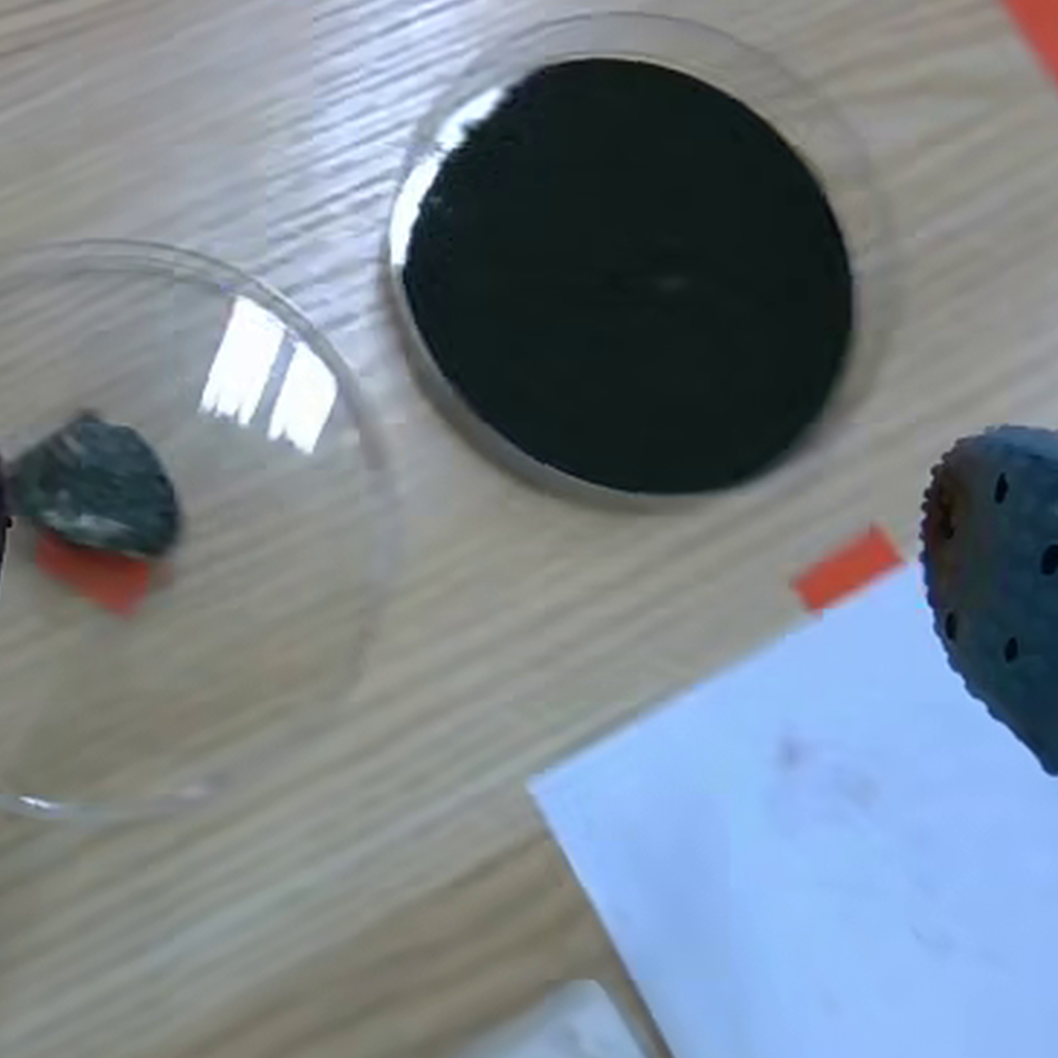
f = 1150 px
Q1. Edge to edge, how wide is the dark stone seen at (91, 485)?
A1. Approximately 2.7 centimetres

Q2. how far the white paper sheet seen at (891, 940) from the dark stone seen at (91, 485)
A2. Approximately 14.8 centimetres

